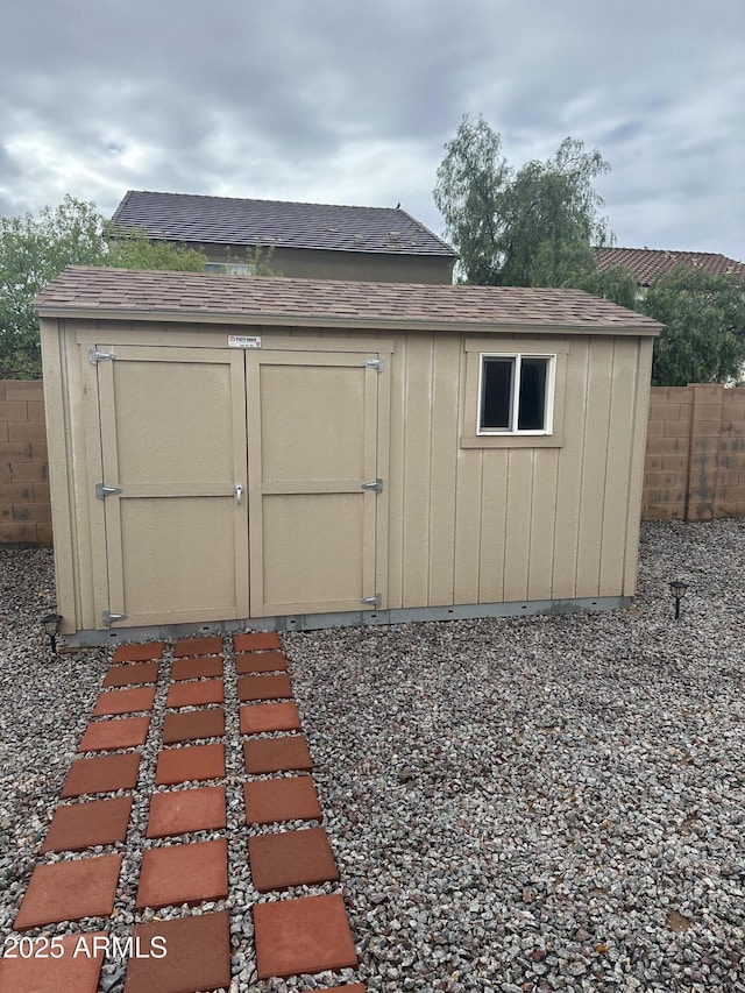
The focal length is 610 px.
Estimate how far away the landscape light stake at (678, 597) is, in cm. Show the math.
Edges: (672, 580), (679, 618)
Physical span ≈ 29.7 cm
Span in pixels = √((679 − 672)² + (618 − 580)²) = 39 px
Distance = focal length × physical span / span in pixels = 610 × 29.7 / 39 = 464.5 cm
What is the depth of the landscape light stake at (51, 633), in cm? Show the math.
Edges: (57, 613), (52, 653)
Physical span ≈ 25.8 cm
Span in pixels = √((57 − 52)² + (653 − 613)²) = 40 px
Distance = focal length × physical span / span in pixels = 610 × 25.8 / 40 = 393.4 cm
